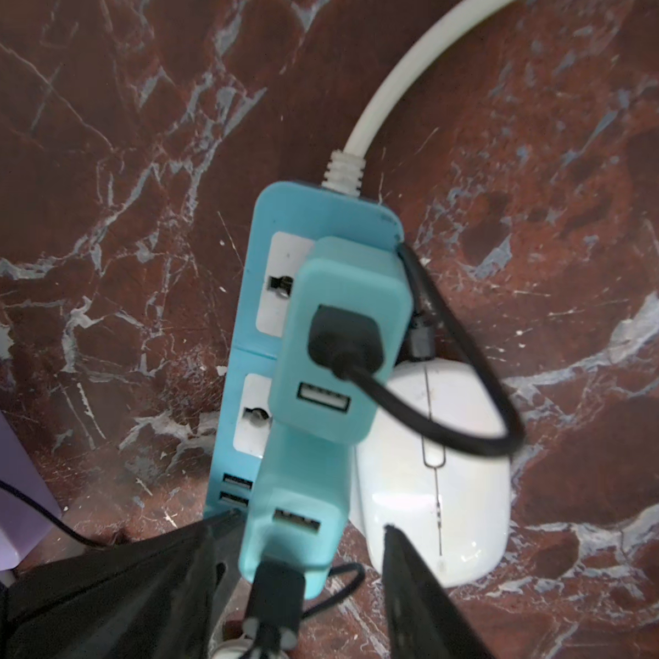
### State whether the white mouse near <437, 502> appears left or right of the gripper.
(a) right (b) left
a

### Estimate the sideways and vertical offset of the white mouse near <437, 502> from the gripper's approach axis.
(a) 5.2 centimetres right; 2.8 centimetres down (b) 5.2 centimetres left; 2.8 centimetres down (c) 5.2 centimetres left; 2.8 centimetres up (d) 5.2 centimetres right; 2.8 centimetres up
a

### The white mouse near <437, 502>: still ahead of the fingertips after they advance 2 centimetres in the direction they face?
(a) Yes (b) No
a

